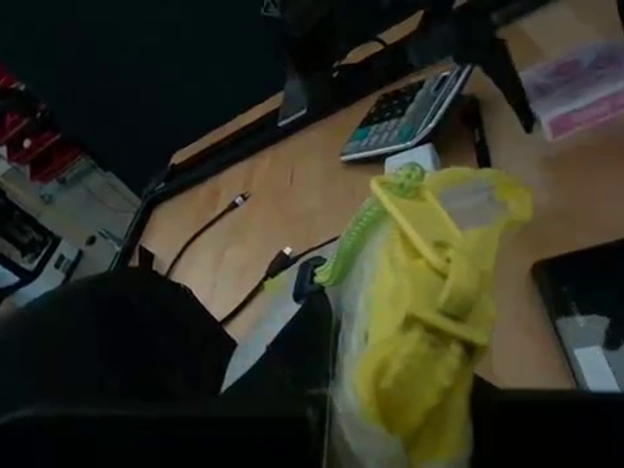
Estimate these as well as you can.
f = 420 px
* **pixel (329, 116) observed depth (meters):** 0.620
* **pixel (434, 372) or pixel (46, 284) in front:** pixel (434, 372)
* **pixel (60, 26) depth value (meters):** 1.149
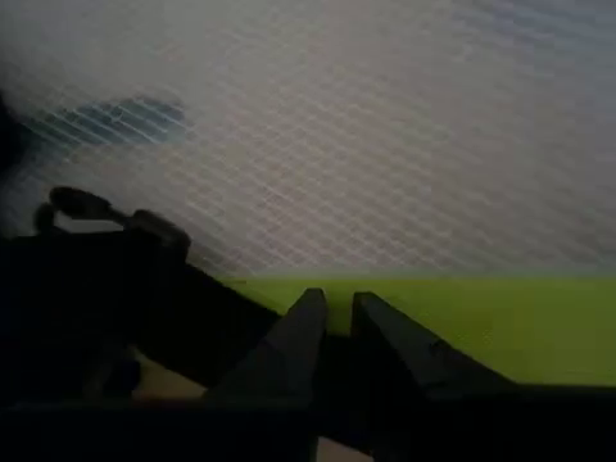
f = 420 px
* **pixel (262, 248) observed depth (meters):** 0.118
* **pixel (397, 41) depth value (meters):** 0.117
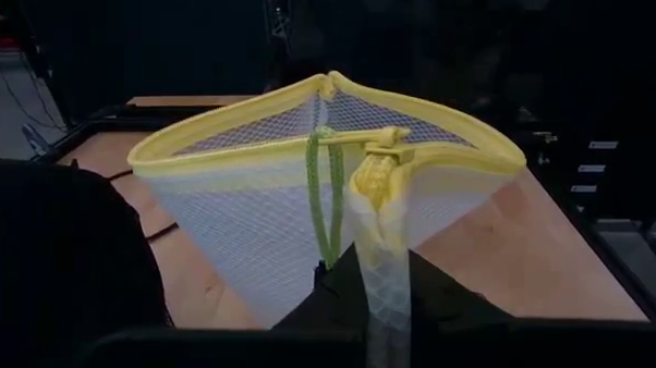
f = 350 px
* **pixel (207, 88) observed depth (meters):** 1.273
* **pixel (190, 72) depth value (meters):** 1.251
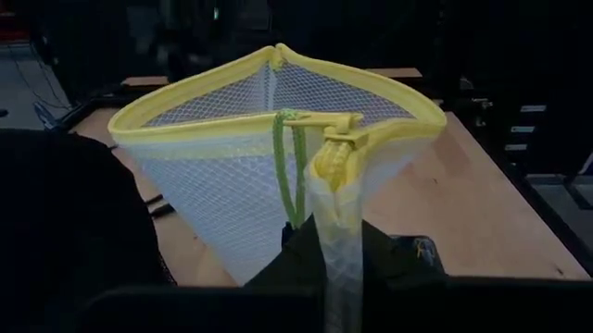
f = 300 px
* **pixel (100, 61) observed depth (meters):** 1.270
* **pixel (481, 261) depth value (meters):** 0.299
